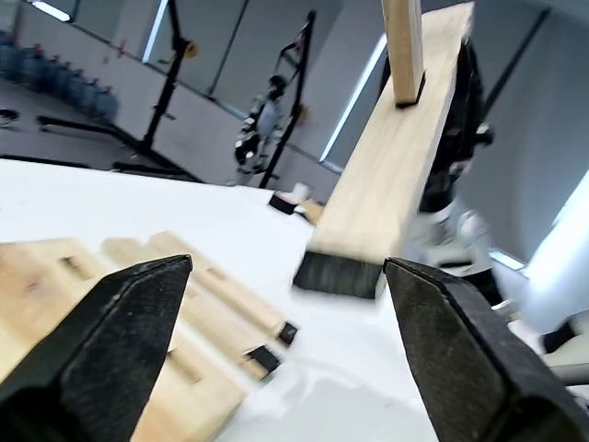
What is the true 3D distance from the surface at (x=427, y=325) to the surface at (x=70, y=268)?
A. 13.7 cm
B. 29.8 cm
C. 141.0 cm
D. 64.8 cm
B.

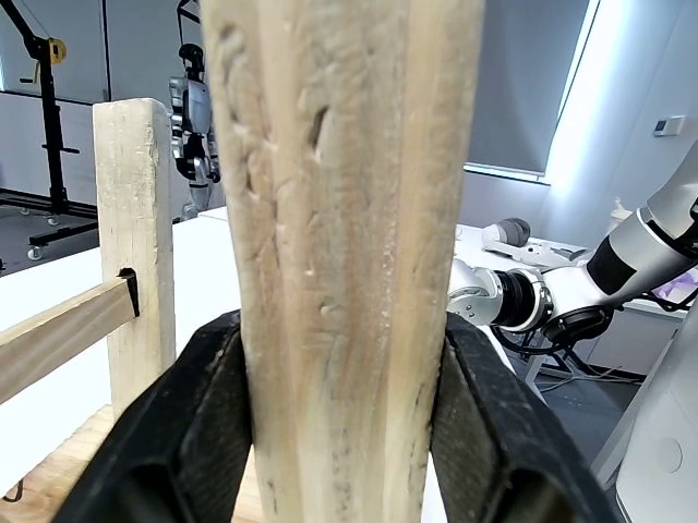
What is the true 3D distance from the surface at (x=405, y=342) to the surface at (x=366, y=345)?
0.8 cm

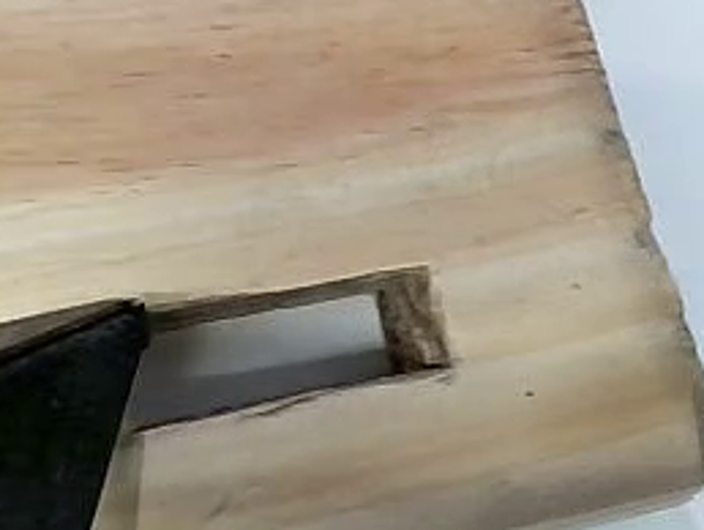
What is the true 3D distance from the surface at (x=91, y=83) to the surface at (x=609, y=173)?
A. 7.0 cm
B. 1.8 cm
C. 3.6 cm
A.

